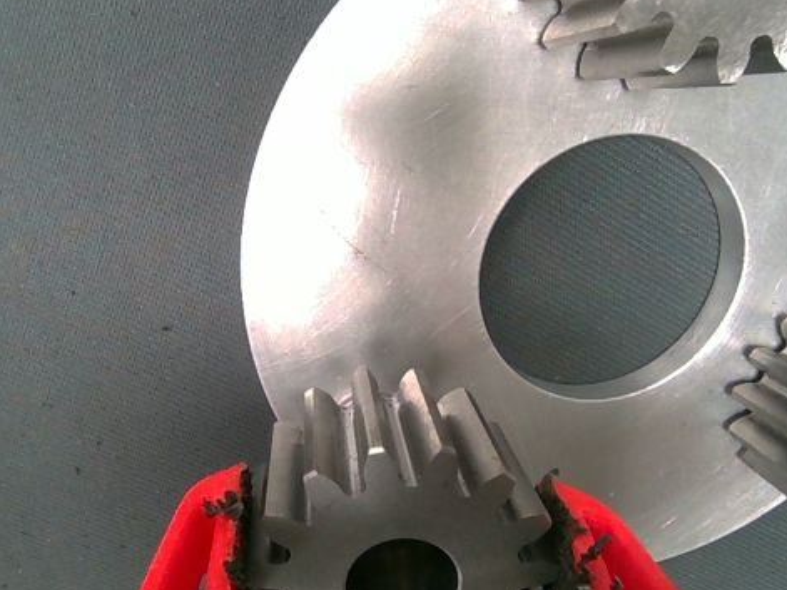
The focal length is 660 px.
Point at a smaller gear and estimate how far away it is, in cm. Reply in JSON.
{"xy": [393, 559], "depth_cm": 9.2}
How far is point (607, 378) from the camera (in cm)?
13.6
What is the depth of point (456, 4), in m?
0.104
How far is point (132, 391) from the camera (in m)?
0.130
